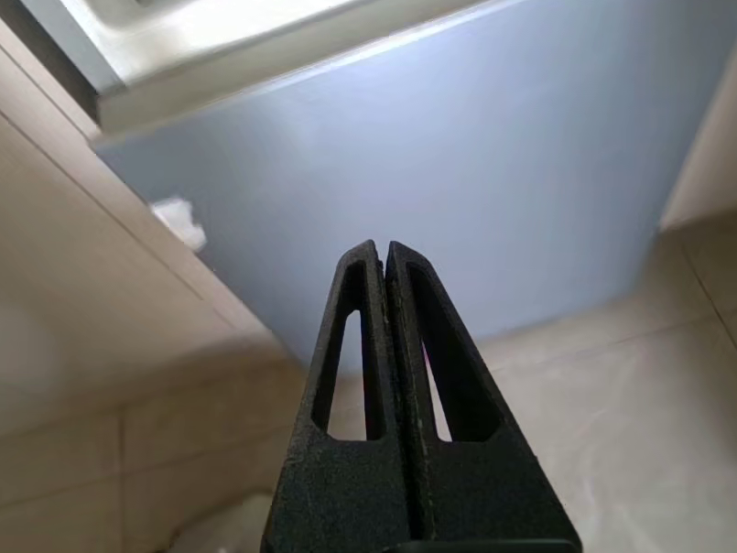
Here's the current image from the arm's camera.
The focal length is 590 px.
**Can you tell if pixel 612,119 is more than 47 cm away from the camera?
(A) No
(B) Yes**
B

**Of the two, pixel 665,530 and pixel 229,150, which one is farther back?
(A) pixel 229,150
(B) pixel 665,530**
B

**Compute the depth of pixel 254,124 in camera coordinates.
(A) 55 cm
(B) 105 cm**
A

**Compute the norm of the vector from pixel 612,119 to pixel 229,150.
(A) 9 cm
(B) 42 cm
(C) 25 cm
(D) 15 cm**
B

